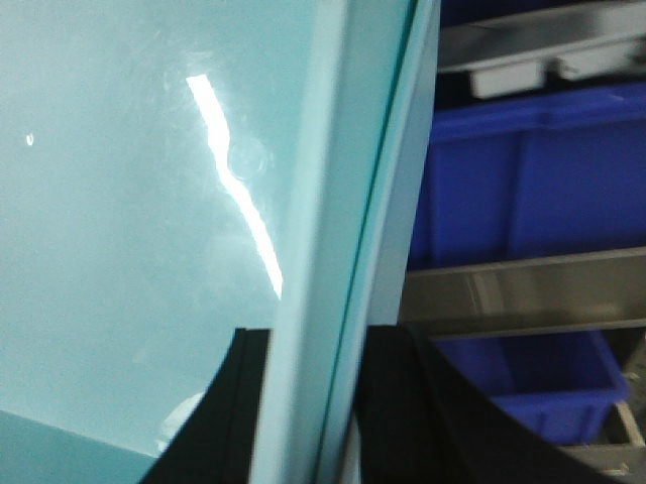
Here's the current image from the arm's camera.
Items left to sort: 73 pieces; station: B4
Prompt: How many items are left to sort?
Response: 73 pieces

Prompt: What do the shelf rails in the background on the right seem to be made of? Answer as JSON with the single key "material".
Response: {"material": "metal"}

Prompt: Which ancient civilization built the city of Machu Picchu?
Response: The Inca

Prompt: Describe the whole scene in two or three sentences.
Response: A smooth, pale teal object with a rounded edge fills the left and centre of the view, with a bright streak of reflected light on it. Two dark gripper fingers are at the bottom, close to the teal edge. Behind on the right, out of focus, are deep blue containers on shelving with silvery rails.

Prompt: Work out how far the bin wall at (122,202) is from the camera's viewpoint.
Response: Looks like 20.9cm.

Prompt: Can you see whether the surface at (252,225) or the surface at (358,73) is farther from the camera?
Response: Farther: the surface at (252,225)

